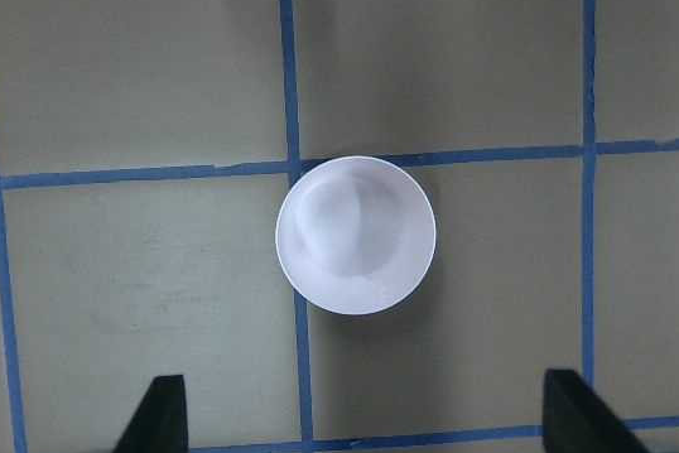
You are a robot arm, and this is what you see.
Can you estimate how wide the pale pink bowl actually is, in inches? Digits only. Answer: 4.7
